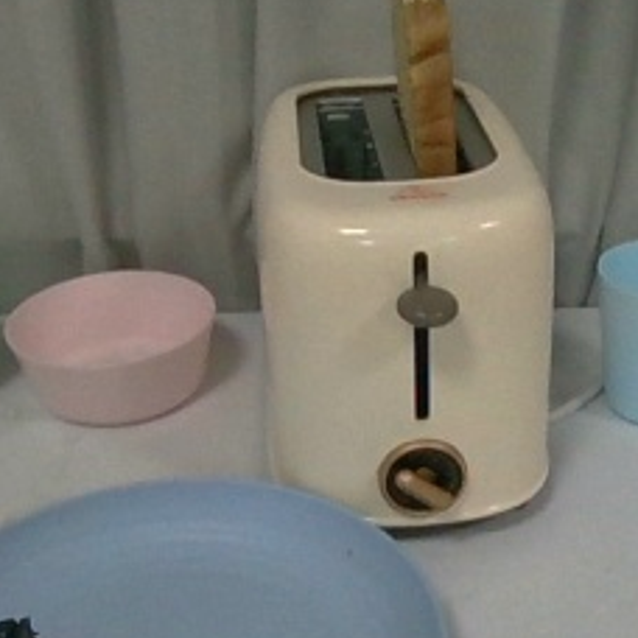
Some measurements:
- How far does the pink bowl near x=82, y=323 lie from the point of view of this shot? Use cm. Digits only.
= 67.5
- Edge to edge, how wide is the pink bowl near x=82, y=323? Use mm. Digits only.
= 115
